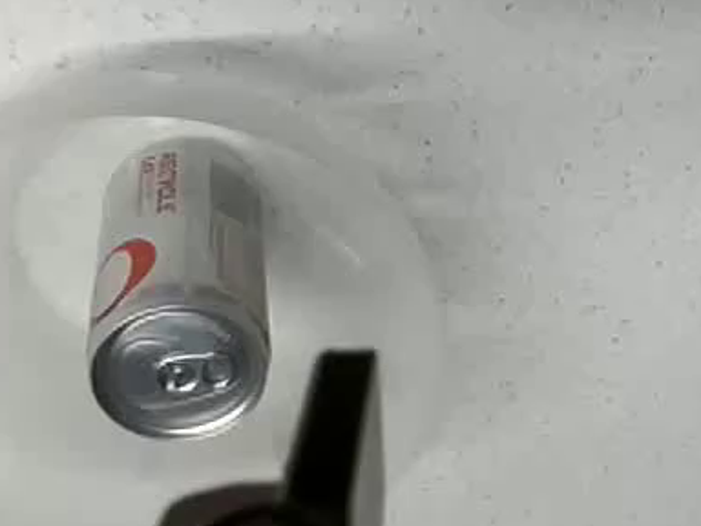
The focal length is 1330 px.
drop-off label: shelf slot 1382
Measured from the camera, is the surface at (247, 106) farther than the can near (185, 273)? Return JSON.

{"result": true}

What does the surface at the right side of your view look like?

a pale, speckled countertop

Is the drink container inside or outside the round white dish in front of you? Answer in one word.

inside

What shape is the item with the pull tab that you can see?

a cylinder

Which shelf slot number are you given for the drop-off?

slot 1382

